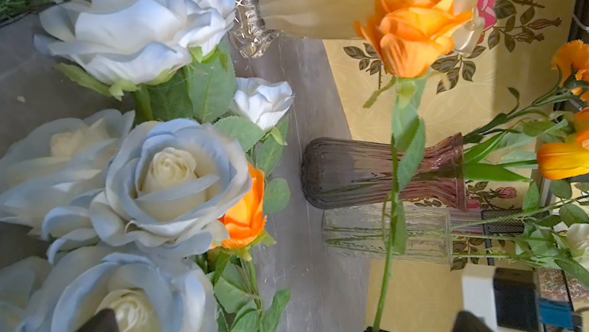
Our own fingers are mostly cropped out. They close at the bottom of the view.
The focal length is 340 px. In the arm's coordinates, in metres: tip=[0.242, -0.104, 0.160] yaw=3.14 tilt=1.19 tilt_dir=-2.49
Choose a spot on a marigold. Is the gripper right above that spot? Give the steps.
Marigold: at (578, 60)
Where the gripper would land: (47, 280)
Offset right in the image ≈ 0.348 m
Offset up in the image ≈ 0.154 m
Image right, in the arm's axes = (cos(yaw), sin(yaw)) = (cos(3.14), sin(3.14)) = (-1.000, 0.002)
Image up, in the arm's axes = (-sin(yaw), cos(yaw)) = (-0.002, -1.000)
Move = offset right × image right + offset up × image up = 0.348 × (-1.000, 0.002) + 0.154 × (-0.002, -1.000) = (-0.348, -0.153) m
Goal = tip + move = (0.242, -0.104) + (-0.348, -0.153) = (-0.106, -0.257) m
Length of the move = √((-0.348)² + (-0.153)²) = 0.380 m
Lined up (within 0.02 m)? 0.380 ≥ 0.02, so no
